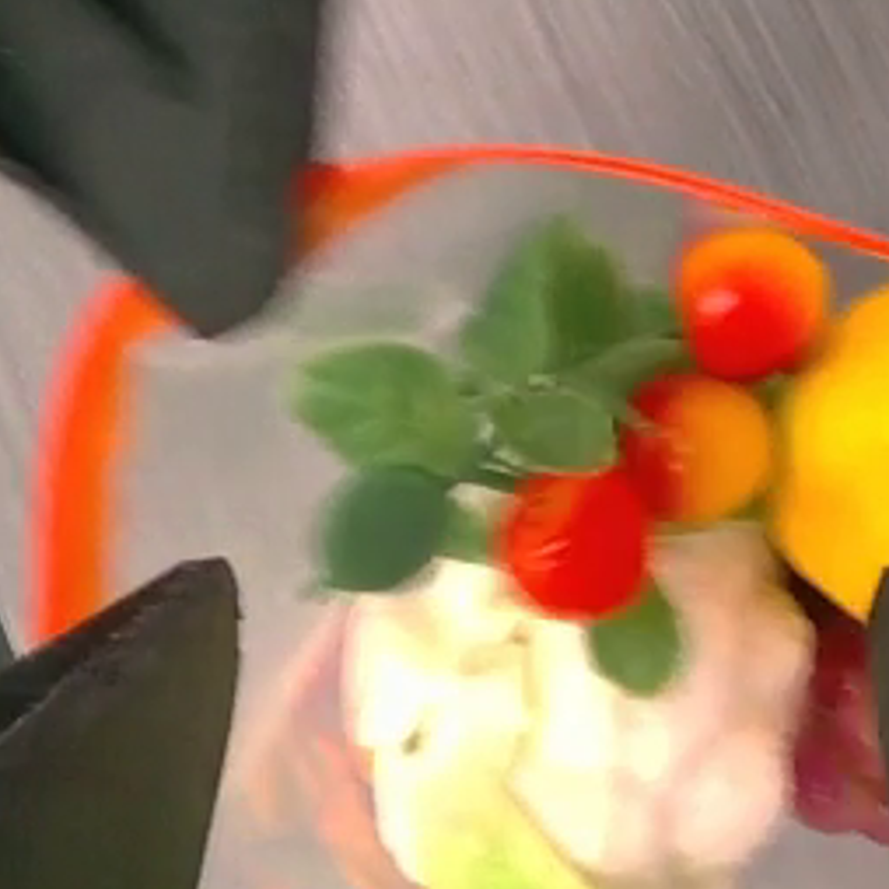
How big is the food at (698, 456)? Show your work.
Actual span ≈ 2.4 cm
Endpoints: (698, 376), (698, 523)
Span in the image = 523 - 376 = 147 px
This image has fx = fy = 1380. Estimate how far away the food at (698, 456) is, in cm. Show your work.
Depth = focal length · actual span / span in the image = 1380 · 2.4 / 147 = 22.5 cm
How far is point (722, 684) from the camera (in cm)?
23.3
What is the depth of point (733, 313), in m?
0.217
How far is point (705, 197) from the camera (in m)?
0.387
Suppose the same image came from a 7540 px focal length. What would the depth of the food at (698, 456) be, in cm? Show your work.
Depth = focal length · actual span / span in the image = 7540 · 2.4 / 147 = 123.1 cm
